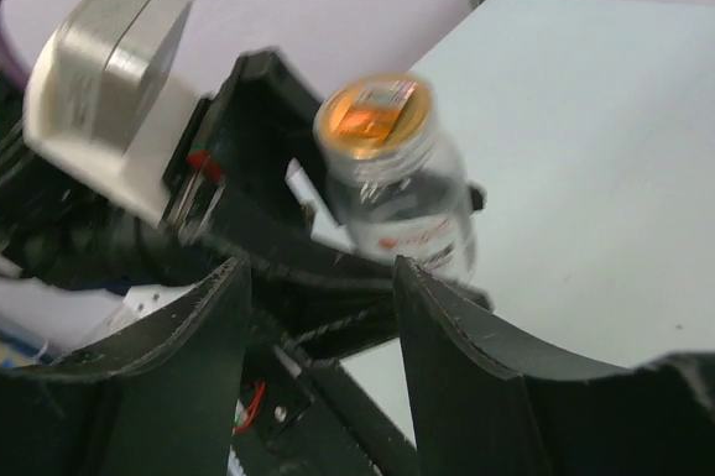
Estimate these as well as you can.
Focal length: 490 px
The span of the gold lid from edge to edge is 1.5 in.
